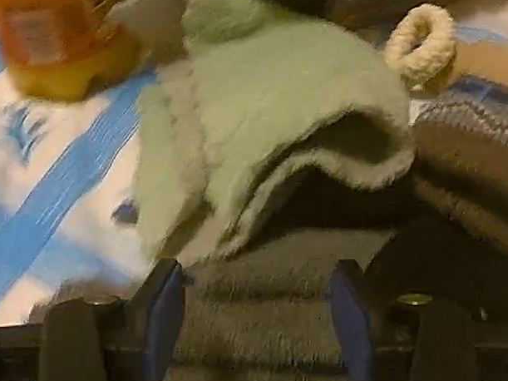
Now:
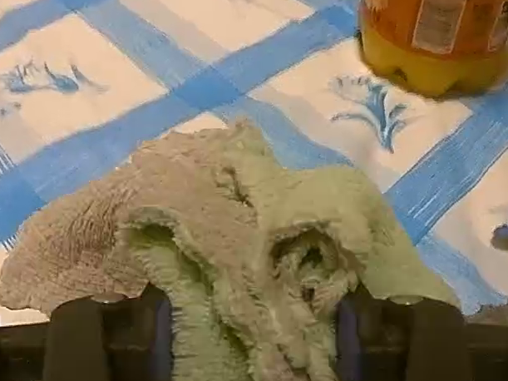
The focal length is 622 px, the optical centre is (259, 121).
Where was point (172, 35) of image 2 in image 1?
out of view
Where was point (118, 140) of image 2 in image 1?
out of view
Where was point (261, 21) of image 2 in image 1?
out of view
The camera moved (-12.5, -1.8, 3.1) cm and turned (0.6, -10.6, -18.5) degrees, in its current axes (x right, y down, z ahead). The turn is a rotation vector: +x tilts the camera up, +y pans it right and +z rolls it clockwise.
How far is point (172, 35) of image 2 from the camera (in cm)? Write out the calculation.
Same point in image 1: out of view, so can't triangulate
Depth by eye ≈ 33.6 cm
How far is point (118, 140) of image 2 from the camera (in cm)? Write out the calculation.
Same point in image 1: out of view, so can't triangulate
Depth by eye ≈ 27.7 cm
